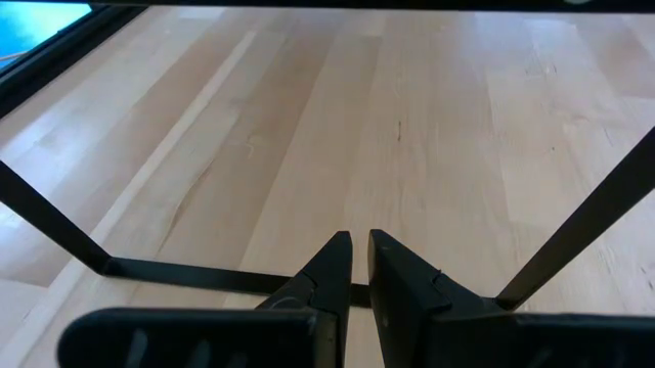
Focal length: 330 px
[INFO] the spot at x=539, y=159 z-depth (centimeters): 21
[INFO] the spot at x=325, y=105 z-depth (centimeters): 26
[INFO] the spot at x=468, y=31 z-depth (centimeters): 32
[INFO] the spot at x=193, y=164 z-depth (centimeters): 22
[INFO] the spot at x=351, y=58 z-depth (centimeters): 30
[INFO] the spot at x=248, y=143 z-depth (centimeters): 23
